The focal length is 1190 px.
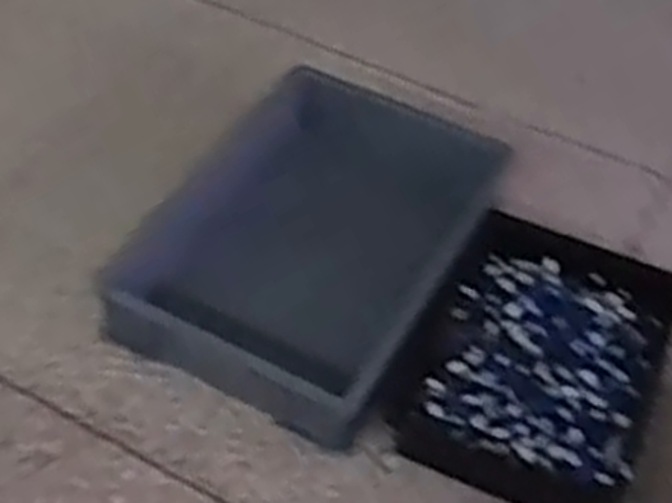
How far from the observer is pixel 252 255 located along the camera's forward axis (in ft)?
6.597

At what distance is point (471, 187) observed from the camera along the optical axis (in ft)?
6.737

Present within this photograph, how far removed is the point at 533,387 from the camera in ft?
5.860

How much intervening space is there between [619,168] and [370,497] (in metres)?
0.803

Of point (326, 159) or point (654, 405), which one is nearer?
point (654, 405)

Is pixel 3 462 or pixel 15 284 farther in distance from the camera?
pixel 15 284

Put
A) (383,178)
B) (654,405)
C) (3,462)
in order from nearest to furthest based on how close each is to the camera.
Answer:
1. (3,462)
2. (654,405)
3. (383,178)

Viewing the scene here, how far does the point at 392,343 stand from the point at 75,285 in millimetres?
540

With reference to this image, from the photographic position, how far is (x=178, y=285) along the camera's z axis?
1.985 meters

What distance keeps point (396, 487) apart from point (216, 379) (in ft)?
0.990

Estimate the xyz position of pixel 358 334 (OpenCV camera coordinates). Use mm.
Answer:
(35, 131, 1935)

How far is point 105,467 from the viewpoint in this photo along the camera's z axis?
5.599ft

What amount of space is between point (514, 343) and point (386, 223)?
323mm

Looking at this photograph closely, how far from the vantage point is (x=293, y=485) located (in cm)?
170.0

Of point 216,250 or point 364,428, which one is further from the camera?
point 216,250

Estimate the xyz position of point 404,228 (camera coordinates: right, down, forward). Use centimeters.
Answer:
(11.4, -4.1, 203.1)

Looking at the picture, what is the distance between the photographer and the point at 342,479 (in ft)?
5.590

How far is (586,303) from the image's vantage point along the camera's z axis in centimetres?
191.8

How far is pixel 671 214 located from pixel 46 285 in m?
1.151

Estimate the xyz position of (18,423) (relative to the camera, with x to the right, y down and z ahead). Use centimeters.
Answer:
(-46.1, 24.9, 173.2)

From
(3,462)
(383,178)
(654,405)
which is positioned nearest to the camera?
(3,462)

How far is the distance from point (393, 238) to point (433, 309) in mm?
214

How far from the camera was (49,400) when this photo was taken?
1.769m
